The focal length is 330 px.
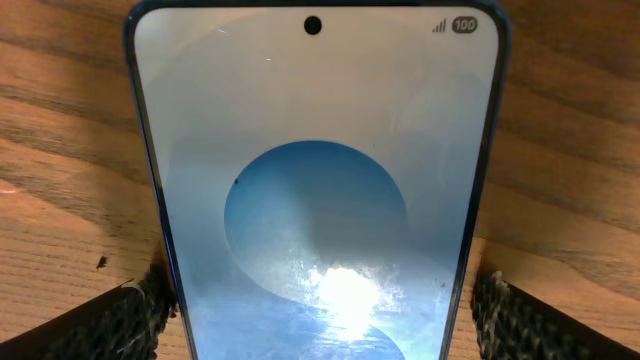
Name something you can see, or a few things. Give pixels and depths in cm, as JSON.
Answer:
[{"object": "phone", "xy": [318, 320], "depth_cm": 8.9}]

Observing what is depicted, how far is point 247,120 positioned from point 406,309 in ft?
0.212

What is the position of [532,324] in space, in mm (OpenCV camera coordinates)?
(48, 33, 73)

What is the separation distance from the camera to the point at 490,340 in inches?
3.54

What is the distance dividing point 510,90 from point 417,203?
33mm

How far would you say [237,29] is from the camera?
6.3cm

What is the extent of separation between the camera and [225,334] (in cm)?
9.3

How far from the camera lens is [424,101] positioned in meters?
0.068

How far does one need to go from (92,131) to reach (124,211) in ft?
0.072

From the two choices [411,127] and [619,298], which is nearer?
[411,127]

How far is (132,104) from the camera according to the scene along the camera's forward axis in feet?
0.246

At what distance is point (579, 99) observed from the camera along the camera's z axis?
0.074 m

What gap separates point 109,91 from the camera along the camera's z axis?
74 millimetres

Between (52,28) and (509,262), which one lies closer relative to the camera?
(52,28)

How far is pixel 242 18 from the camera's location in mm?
63

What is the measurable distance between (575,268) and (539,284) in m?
0.010

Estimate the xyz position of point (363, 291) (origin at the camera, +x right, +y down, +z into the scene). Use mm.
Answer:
(11, 29, 86)
